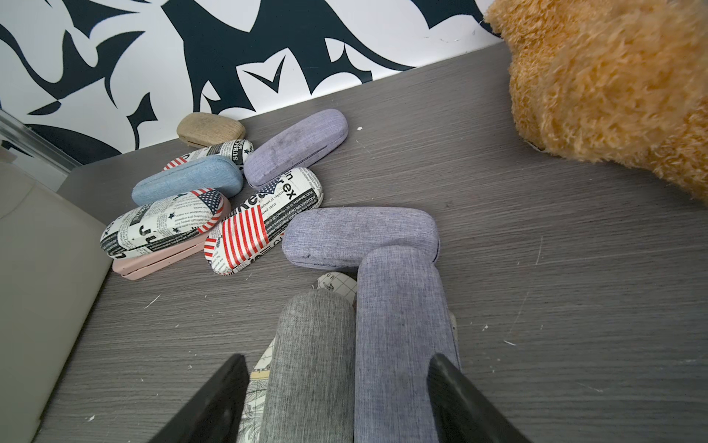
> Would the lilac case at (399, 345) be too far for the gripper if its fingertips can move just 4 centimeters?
yes
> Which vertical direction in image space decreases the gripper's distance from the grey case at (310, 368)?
down
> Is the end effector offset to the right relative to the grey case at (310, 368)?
yes
